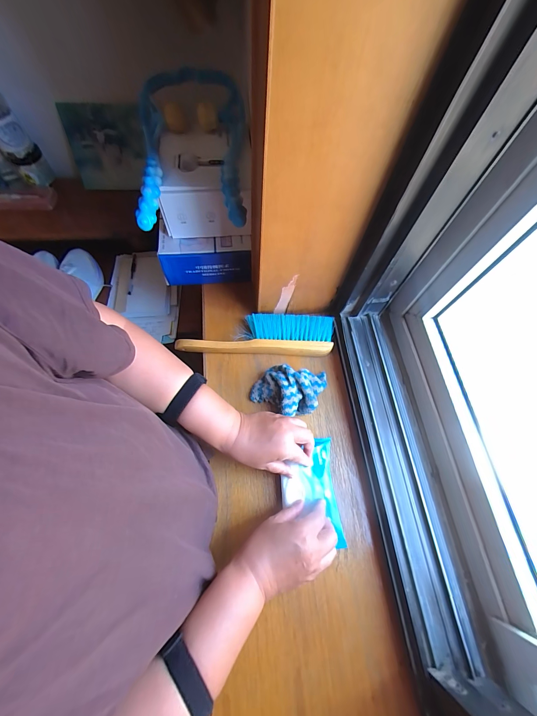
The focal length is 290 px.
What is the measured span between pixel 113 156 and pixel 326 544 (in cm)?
105.1

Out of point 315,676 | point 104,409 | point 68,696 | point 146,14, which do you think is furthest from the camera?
point 146,14

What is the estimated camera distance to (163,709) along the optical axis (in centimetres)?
24.8

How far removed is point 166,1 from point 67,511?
62.7cm

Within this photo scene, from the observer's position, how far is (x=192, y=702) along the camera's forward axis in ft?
0.857

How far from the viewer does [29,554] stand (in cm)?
15.9

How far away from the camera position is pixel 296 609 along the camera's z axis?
0.415 m

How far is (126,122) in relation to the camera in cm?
75.4

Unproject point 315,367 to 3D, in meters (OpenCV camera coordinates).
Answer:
(0.092, 0.019, 0.569)

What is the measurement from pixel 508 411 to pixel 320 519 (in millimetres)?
374

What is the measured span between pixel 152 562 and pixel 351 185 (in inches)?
18.25

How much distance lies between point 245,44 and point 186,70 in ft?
0.403

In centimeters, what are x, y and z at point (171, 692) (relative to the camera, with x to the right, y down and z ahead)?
(-8.6, 29.8, 25.6)

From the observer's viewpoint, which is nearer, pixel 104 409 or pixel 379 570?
pixel 104 409

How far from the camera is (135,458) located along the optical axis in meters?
0.264

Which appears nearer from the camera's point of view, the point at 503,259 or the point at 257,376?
the point at 503,259

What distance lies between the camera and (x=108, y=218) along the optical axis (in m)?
0.860

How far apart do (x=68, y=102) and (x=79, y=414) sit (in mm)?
974

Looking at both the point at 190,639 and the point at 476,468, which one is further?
the point at 476,468

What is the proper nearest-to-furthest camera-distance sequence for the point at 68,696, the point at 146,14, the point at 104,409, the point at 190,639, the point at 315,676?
1. the point at 68,696
2. the point at 104,409
3. the point at 190,639
4. the point at 315,676
5. the point at 146,14

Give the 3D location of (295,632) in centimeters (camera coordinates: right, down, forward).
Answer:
(3.9, 38.7, 40.5)

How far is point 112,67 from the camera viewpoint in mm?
593

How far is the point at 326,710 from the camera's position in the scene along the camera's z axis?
37.3cm
